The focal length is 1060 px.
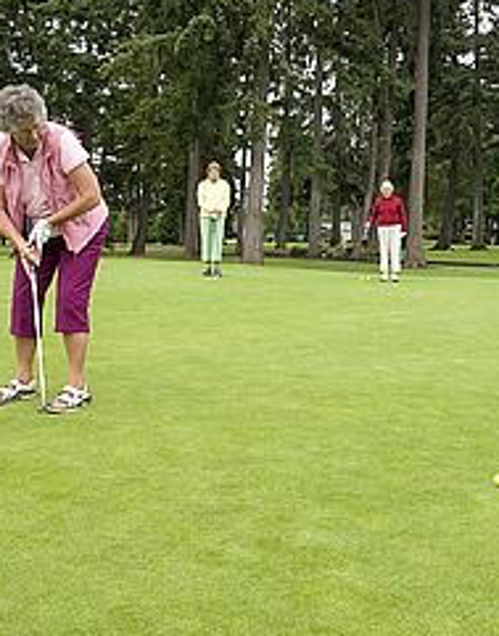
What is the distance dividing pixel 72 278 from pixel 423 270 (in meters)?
22.6

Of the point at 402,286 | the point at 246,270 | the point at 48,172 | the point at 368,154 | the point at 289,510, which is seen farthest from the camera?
the point at 368,154

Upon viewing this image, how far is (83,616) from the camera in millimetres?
3509

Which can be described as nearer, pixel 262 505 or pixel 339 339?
pixel 262 505

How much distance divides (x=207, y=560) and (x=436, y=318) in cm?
958

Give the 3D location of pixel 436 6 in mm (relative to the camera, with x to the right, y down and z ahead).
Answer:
(6417, -10725, 35138)

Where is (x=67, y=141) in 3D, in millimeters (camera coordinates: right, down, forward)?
(-1113, -1100, 6623)

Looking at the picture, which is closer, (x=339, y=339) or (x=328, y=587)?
(x=328, y=587)

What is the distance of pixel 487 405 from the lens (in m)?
7.05

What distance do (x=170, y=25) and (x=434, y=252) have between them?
16.3 m

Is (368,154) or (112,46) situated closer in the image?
(112,46)

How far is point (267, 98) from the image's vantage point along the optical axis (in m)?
30.6

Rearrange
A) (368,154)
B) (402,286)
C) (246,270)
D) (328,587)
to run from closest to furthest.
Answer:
(328,587), (402,286), (246,270), (368,154)

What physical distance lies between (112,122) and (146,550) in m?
34.1

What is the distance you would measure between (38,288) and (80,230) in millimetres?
497

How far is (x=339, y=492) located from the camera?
4.87 meters

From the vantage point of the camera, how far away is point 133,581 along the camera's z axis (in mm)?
3795

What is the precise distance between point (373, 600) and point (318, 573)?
0.30 m

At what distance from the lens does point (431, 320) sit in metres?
12.8

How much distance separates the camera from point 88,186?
662 centimetres

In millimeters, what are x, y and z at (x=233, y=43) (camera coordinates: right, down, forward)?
(-443, -7573, 28797)

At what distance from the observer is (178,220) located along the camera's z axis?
5916 centimetres

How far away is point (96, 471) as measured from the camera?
17.5ft
